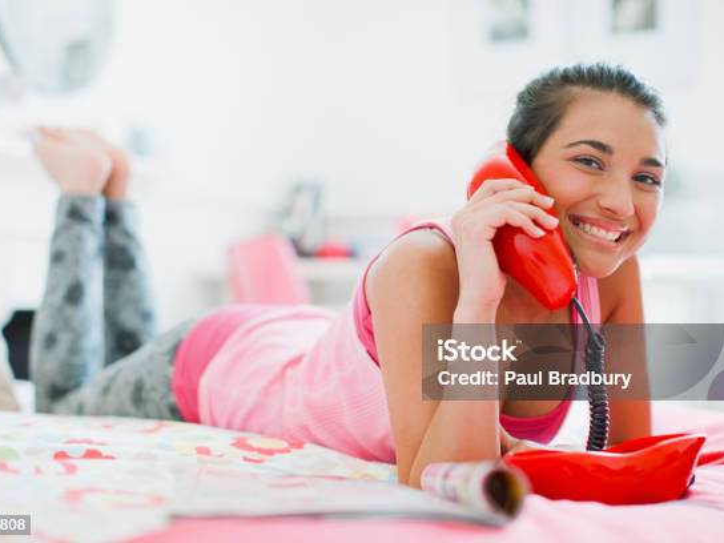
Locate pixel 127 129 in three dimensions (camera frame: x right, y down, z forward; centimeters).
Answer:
(-85, -51, 276)

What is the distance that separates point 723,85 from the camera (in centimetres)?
324

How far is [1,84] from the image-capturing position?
7.00 ft

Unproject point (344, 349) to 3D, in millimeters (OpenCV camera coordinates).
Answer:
(-27, 116, 1141)

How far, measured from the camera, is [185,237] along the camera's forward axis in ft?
10.1

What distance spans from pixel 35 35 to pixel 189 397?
4.63ft

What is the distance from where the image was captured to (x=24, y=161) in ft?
7.10

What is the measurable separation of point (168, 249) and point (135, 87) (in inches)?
24.4

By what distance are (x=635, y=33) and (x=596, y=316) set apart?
2.54 metres

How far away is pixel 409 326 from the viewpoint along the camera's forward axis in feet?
2.98

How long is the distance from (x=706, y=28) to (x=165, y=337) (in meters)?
2.75

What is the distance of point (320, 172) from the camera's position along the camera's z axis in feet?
12.7

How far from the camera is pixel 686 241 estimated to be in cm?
326

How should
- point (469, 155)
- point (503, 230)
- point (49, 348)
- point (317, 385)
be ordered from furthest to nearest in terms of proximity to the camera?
point (469, 155) > point (49, 348) > point (317, 385) > point (503, 230)

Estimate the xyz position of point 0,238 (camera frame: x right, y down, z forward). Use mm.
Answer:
(-1020, -92, 2149)

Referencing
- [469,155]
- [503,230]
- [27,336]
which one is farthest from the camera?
[469,155]

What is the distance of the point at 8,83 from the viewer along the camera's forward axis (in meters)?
2.14

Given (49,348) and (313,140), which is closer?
(49,348)

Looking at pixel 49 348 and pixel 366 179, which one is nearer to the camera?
pixel 49 348

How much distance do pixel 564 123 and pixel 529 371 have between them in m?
0.36

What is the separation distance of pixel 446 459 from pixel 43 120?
197cm

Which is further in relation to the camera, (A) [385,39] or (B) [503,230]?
(A) [385,39]

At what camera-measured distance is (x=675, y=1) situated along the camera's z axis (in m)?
3.27
